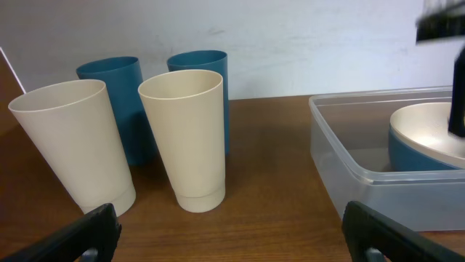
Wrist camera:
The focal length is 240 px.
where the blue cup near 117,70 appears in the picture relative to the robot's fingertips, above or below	above
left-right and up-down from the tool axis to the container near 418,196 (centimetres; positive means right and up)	[17.8, -8.3]
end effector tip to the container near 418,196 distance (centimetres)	22.2
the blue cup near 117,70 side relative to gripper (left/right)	left
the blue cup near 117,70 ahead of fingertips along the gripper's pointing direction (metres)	0.257
